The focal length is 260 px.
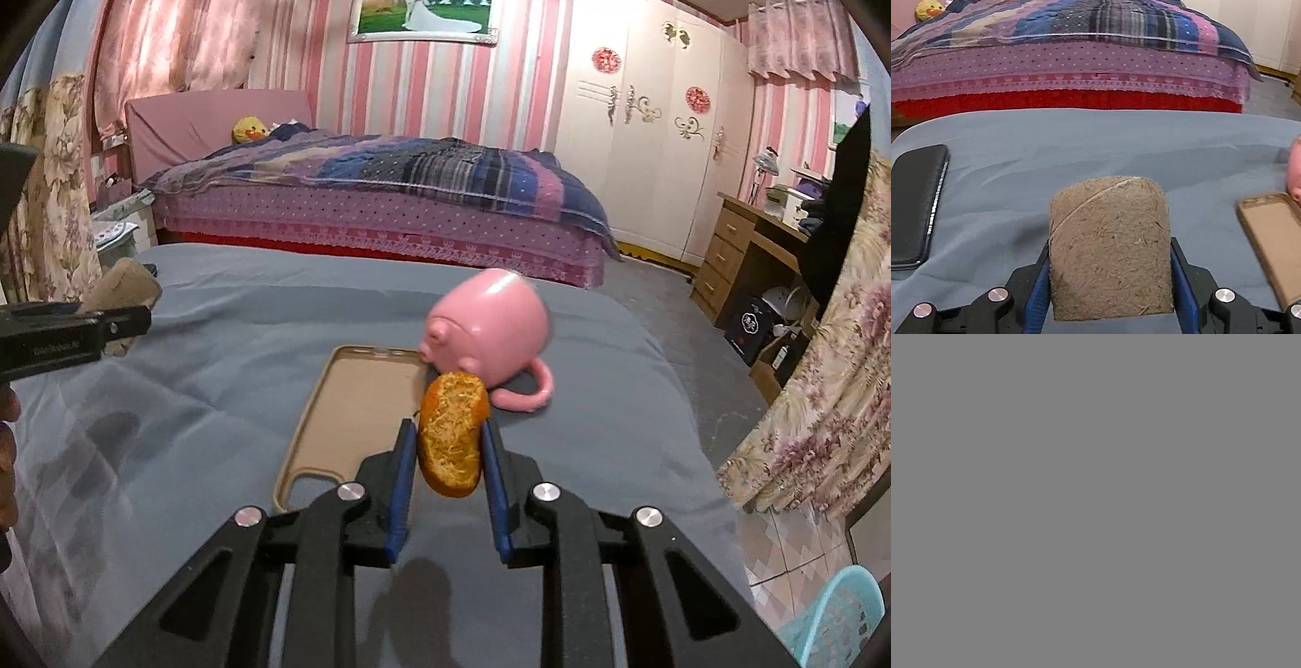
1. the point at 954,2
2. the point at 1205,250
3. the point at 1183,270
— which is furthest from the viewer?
the point at 954,2

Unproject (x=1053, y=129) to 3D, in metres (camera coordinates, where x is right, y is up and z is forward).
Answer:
(-0.050, 0.045, 0.307)

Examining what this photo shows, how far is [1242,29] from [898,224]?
8.872ft

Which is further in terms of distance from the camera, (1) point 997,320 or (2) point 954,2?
(2) point 954,2

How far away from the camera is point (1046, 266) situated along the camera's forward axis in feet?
0.31

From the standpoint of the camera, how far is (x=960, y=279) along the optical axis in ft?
0.55

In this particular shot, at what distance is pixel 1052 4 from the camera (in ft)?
4.57

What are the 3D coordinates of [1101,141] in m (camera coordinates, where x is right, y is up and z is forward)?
(0.005, 0.027, 0.285)

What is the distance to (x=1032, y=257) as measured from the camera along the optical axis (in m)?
0.19

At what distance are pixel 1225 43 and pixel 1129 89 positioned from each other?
45.5 centimetres

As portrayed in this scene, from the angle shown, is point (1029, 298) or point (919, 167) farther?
point (919, 167)

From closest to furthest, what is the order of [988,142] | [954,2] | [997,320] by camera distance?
[997,320]
[988,142]
[954,2]

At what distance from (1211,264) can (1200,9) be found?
2.42m

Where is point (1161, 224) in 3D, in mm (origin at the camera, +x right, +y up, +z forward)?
(25, -22, 98)

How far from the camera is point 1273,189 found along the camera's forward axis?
0.777 ft

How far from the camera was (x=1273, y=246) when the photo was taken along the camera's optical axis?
18.5 centimetres

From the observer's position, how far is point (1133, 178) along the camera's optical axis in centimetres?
10.6

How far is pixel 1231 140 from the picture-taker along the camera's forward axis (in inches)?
11.33

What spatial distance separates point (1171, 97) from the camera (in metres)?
1.06

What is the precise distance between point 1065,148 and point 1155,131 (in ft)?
0.35

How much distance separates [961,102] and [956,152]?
99.9cm

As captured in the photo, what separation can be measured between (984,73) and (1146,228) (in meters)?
1.15

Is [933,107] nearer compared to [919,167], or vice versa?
[919,167]
